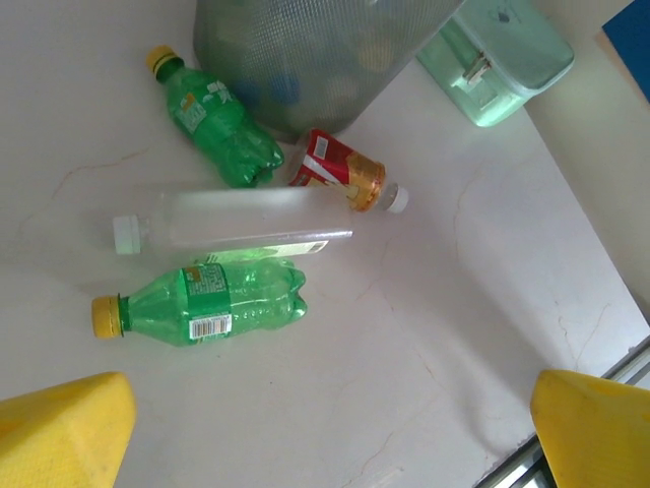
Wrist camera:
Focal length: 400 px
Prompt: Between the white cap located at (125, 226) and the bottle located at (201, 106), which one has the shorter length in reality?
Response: white cap

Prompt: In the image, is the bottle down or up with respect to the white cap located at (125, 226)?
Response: up

